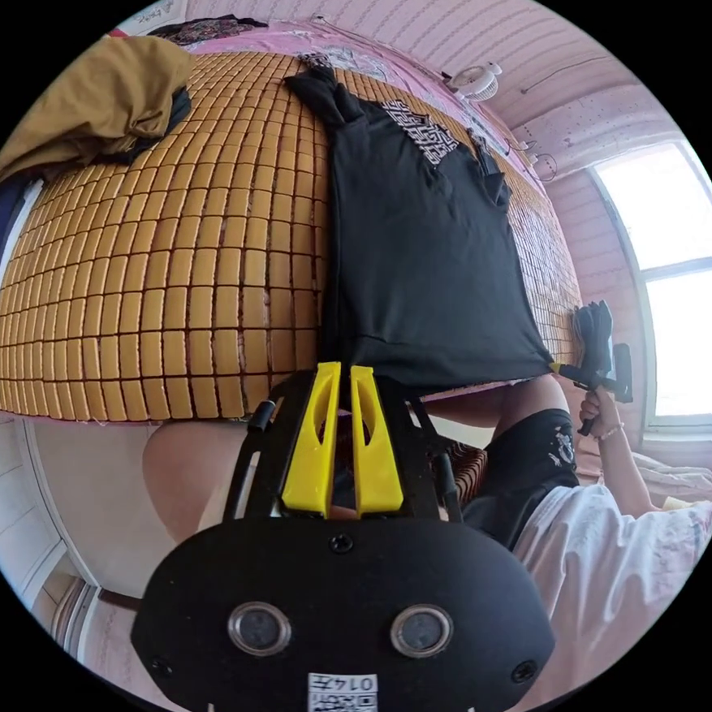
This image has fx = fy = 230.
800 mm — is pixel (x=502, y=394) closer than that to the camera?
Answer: yes
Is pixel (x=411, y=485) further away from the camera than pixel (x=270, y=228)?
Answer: no
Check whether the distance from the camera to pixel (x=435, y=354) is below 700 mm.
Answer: yes
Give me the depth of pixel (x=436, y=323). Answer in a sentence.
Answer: The camera is separated from pixel (x=436, y=323) by 320 mm.
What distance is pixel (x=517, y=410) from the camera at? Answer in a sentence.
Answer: Pixel (x=517, y=410) has a depth from the camera of 475 mm.
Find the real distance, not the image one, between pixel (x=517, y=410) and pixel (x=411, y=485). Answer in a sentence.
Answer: The distance of pixel (x=517, y=410) from pixel (x=411, y=485) is about 568 mm.
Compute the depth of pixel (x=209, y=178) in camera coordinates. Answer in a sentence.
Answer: In this image, the depth of pixel (x=209, y=178) is roughly 196 mm.
